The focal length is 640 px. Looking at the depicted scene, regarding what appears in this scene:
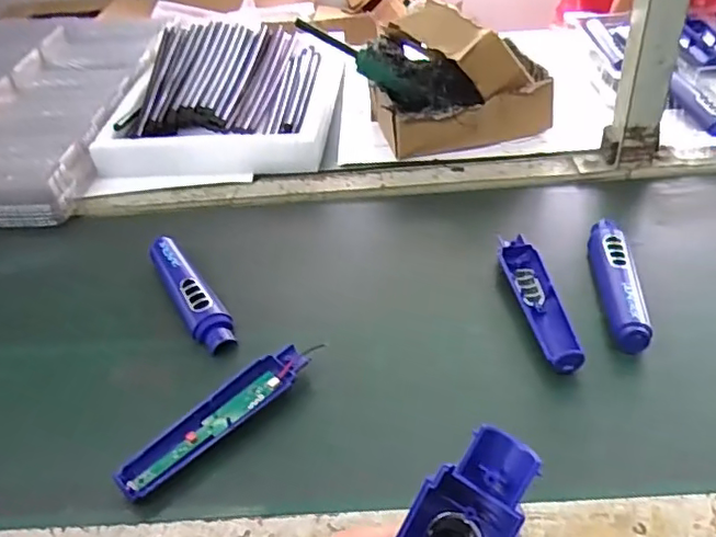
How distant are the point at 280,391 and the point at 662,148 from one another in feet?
1.759

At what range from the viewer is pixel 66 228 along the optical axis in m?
0.835

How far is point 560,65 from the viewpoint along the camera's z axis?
971mm

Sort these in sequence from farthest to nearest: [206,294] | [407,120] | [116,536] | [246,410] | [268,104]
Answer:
[268,104] > [407,120] > [206,294] > [246,410] > [116,536]

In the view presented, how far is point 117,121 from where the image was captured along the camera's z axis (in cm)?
85.8

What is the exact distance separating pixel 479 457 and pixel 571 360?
1.020ft

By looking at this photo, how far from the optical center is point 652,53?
67.1 centimetres

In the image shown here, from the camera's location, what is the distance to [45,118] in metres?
0.903

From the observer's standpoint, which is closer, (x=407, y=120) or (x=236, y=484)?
(x=236, y=484)

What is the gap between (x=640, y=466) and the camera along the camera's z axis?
47.2 cm

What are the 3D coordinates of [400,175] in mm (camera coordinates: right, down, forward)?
(52, -113, 783)

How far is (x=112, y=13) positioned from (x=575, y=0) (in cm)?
155.8

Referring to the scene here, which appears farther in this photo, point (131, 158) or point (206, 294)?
point (131, 158)

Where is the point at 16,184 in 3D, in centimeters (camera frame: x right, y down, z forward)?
(-42.3, -10.4, 79.9)

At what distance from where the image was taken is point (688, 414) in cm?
46.6

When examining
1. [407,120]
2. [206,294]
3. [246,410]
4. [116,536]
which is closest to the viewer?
[116,536]

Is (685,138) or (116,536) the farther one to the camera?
(685,138)

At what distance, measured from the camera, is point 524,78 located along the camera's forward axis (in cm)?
77.2

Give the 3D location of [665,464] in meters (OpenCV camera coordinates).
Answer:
(0.221, 0.141, 0.464)

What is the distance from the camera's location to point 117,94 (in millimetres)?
924

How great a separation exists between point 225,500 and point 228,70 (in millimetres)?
664

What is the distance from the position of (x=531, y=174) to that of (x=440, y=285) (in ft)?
0.568

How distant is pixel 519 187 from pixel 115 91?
59.1cm
